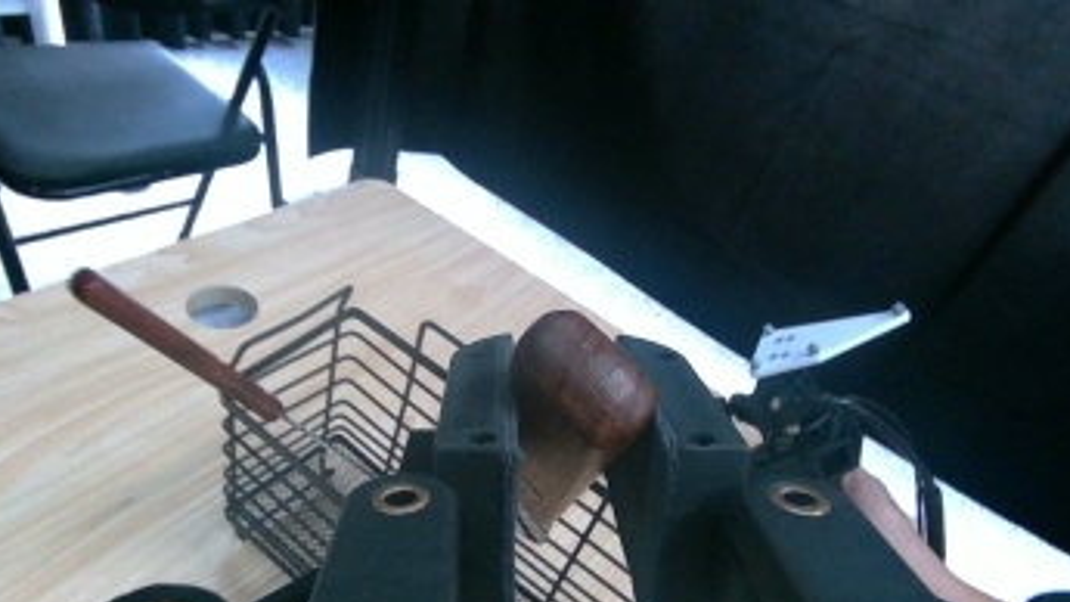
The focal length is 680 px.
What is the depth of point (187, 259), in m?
0.524
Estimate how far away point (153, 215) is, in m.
1.471
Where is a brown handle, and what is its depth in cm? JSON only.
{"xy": [94, 290], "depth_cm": 22.0}
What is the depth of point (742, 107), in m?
1.198
